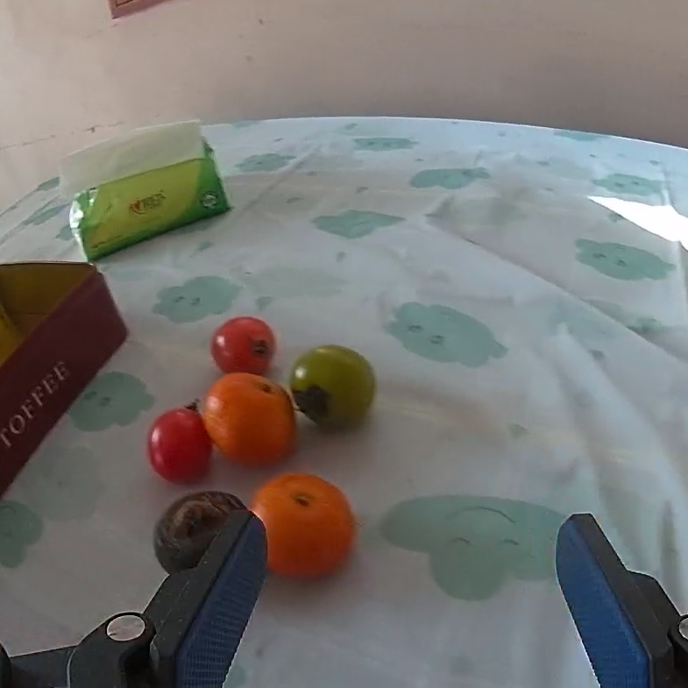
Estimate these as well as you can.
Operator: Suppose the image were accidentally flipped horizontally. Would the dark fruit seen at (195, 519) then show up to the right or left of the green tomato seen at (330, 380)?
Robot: right
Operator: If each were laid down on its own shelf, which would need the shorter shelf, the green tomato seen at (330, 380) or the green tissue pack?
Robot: the green tomato
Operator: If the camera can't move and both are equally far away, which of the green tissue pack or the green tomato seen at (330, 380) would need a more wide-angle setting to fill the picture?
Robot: the green tissue pack
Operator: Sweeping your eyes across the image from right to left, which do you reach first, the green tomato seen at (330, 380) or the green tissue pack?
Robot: the green tomato
